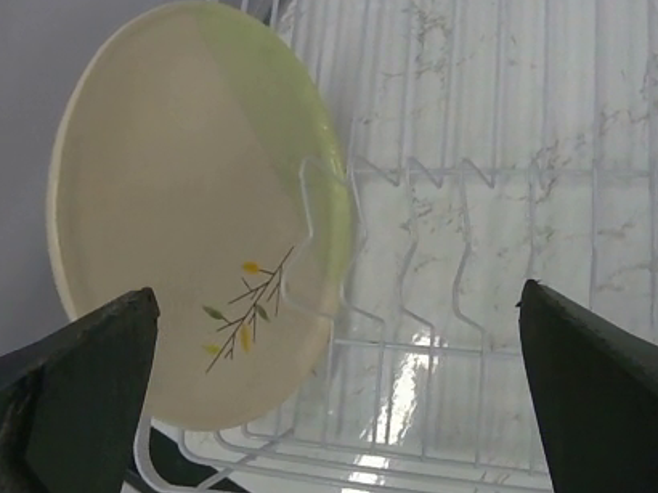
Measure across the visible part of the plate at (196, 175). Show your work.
True size ≈ 20.0 cm
Edge pixels: (199, 2), (199, 429)
Apparent size = 429 - 2 = 427 px
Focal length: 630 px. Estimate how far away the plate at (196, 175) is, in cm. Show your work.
Depth = focal length · true size / apparent size = 630 · 20.0 / 427 = 29.5 cm
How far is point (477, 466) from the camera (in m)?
0.366
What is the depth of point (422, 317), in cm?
39.5
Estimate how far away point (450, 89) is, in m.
0.429
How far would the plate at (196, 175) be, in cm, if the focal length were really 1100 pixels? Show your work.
Depth = focal length · true size / apparent size = 1100 · 20.0 / 427 = 51.5 cm
